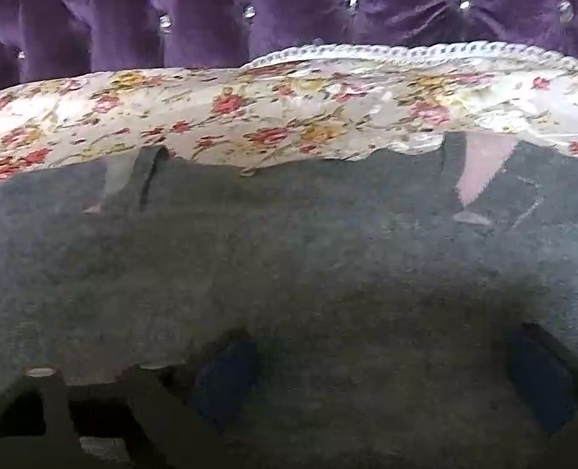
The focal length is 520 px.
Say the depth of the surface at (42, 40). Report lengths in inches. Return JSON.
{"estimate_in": 20.3}

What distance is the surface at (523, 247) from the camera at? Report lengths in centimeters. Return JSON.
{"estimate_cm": 17.3}

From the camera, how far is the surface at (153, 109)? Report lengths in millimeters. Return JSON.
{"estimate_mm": 371}

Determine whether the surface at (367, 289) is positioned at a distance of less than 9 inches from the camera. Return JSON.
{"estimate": true}

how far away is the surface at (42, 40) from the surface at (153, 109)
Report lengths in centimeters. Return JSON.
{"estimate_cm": 26.3}

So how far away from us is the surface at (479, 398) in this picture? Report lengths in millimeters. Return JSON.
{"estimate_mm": 128}

